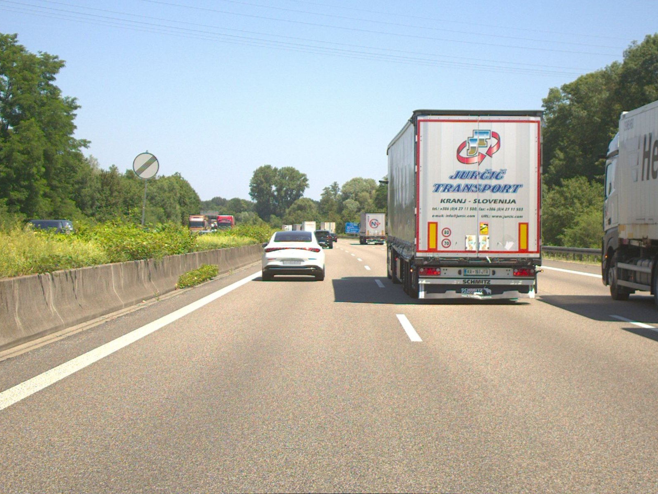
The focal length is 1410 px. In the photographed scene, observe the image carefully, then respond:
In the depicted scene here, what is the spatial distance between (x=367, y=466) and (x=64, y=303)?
12499 mm

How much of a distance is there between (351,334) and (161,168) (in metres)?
20.1

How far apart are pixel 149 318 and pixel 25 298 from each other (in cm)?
510

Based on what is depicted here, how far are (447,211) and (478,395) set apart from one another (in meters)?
14.5

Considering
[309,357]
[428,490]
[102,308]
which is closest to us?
[428,490]

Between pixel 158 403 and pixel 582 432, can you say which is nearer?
pixel 582 432

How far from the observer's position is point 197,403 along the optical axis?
12273 millimetres

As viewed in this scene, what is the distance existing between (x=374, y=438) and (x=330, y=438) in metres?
0.32

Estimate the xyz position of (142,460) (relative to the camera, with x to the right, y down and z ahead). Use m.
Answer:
(-1.23, 1.40, 9.33)

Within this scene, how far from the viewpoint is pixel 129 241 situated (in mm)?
28009

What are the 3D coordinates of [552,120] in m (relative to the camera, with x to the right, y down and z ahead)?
(4.28, -2.42, 27.02)

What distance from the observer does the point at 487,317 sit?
80.8 feet

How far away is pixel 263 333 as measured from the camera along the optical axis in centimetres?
2066

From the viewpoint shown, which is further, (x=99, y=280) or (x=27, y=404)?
(x=99, y=280)

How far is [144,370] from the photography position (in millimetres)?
15218

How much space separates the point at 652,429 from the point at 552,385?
2980mm

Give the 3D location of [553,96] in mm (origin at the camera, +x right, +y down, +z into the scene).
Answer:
(4297, -2856, 26931)

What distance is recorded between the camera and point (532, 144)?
26988 mm

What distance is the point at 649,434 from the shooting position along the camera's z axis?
1047 cm

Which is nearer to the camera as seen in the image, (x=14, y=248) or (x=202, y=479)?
(x=202, y=479)

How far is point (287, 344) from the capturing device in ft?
61.7

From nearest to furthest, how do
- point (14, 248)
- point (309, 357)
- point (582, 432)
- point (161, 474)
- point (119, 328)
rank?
point (161, 474) < point (582, 432) < point (309, 357) < point (14, 248) < point (119, 328)

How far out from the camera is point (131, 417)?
1138cm
